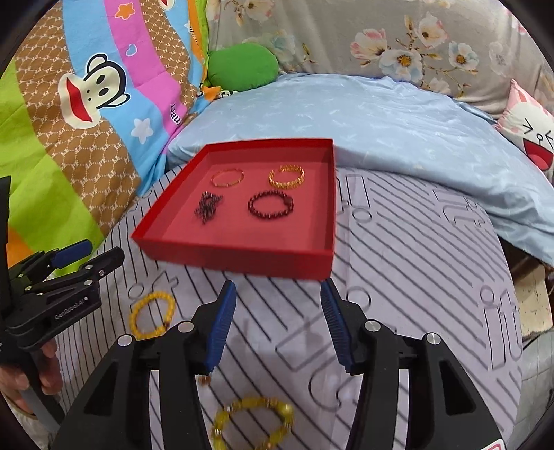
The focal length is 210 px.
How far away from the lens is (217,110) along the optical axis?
583 millimetres

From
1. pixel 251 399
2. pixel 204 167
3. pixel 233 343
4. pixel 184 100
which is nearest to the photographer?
pixel 251 399

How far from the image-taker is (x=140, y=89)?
36.9 centimetres

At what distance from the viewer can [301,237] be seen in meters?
0.26

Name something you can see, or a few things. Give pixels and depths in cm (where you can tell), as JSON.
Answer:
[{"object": "pale yellow bracelet", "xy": [253, 420]}, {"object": "striped bed sheet", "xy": [416, 276], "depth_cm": 19.8}]

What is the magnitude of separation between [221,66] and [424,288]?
3.388 ft

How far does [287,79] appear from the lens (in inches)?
32.10

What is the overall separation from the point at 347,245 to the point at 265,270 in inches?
3.91

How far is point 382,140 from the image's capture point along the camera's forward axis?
35.1cm

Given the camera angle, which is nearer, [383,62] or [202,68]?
[202,68]

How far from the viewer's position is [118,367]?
0.155 feet

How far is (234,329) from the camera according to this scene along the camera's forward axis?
0.19m

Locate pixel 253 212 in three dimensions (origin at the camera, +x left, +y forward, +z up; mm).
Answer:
(33, 293, 28)

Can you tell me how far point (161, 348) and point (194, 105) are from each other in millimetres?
732

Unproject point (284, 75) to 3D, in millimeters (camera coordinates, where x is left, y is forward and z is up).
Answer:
(-33, 870, 792)

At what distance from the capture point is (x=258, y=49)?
2.464ft

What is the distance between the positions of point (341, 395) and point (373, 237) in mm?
180
